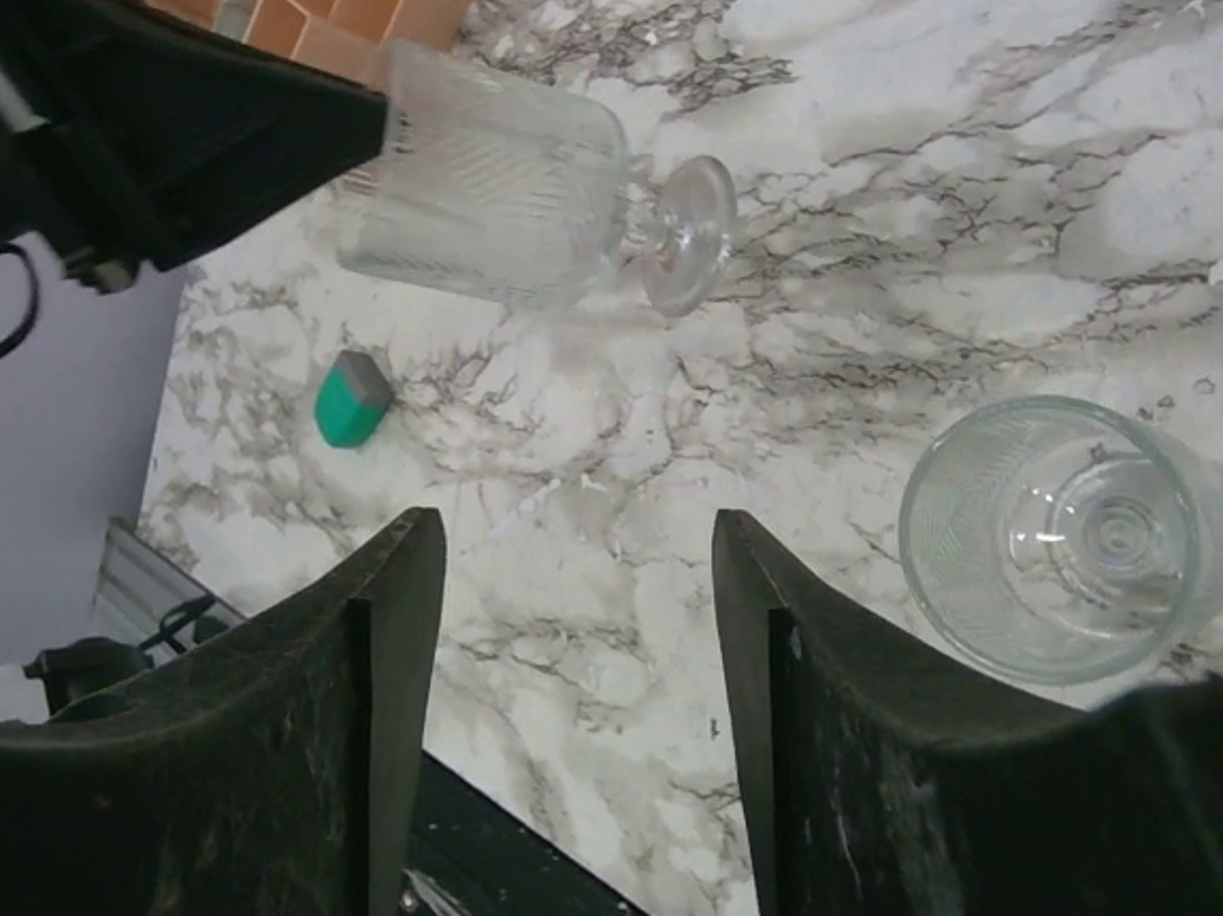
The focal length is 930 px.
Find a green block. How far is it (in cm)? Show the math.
Location: (354, 395)
Opposite edges: (328, 443), (374, 361)
Span in pixels = sqrt((374 - 328)^2 + (443 - 361)^2) = 94 px
Physical span ≈ 5.8 cm
Distance = focal length * physical span / span in pixels = 930 * 5.8 / 94 = 57.4 cm
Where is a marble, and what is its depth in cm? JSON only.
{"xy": [1109, 122], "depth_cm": 32.0}
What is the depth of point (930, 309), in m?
0.35
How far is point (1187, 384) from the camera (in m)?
0.30
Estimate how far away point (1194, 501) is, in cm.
20.1
